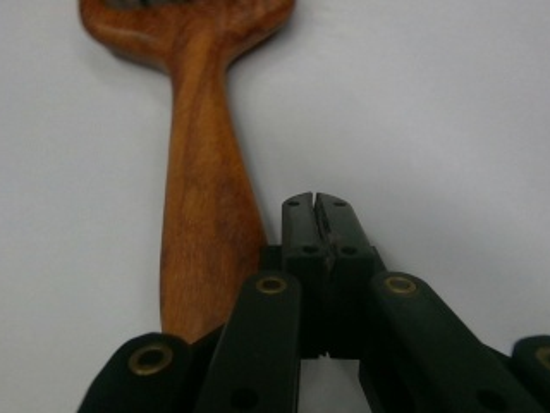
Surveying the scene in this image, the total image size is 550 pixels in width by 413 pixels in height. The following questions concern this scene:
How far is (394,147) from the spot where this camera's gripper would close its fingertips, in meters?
0.05

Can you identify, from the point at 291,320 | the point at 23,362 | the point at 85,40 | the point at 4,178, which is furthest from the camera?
the point at 85,40

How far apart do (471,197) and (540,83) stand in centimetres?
5.9

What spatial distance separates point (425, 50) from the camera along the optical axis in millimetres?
146

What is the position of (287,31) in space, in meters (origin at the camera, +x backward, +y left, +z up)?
(-0.150, -0.005, 0.070)

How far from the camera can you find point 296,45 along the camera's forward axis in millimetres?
147

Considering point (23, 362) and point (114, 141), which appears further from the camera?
point (114, 141)

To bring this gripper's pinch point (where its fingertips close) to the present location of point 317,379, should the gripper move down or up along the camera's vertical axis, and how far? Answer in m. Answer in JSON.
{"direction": "down", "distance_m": 0.032}

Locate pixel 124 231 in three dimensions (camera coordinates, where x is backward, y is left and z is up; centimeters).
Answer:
(-11.6, 4.7, -0.8)

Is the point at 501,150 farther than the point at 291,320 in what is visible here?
Yes

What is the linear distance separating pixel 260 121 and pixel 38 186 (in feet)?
0.25

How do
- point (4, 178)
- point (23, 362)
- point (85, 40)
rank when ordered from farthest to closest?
point (85, 40), point (4, 178), point (23, 362)

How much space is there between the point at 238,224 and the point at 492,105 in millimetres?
106

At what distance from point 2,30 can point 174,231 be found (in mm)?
131

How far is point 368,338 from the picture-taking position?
0.07m

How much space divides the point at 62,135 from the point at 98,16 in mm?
42

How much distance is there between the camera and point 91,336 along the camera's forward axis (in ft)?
0.34

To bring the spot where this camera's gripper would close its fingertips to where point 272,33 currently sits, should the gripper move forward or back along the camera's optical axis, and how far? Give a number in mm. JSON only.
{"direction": "forward", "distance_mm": 36}

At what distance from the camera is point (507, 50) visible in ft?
0.48

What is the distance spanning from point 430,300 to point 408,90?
96 mm

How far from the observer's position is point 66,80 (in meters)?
0.14

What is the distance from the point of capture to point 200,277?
0.09 meters

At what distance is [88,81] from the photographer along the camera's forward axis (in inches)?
5.53

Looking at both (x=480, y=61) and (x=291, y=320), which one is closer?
(x=291, y=320)

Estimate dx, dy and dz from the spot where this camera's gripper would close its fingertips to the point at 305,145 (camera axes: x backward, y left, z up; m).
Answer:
(-0.016, -0.001, 0.029)

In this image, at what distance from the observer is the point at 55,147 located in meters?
0.13

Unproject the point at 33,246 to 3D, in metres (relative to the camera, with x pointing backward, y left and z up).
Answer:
(-0.114, 0.074, -0.012)
